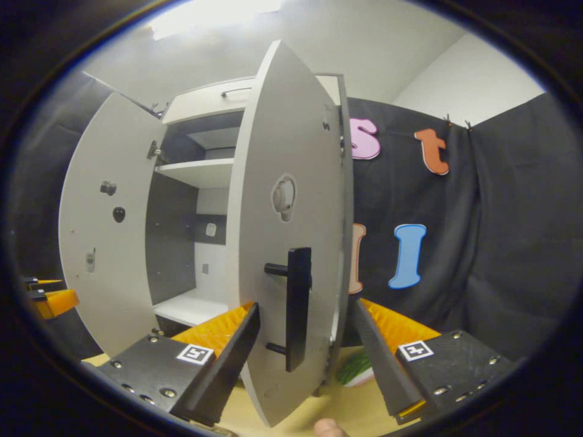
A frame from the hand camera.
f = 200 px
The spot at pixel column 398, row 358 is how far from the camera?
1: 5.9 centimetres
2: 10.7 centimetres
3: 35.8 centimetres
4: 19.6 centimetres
1
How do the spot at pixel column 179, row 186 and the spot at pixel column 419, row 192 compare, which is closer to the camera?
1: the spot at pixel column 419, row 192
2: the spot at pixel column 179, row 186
2
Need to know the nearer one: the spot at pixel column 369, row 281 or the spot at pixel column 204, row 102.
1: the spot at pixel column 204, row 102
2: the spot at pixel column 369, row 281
1
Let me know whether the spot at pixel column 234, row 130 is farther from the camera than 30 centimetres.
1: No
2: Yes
2
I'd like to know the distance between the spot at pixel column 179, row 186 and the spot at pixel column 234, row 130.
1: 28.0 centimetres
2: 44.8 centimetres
1
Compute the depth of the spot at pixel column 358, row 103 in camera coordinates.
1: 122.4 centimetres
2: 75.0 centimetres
2
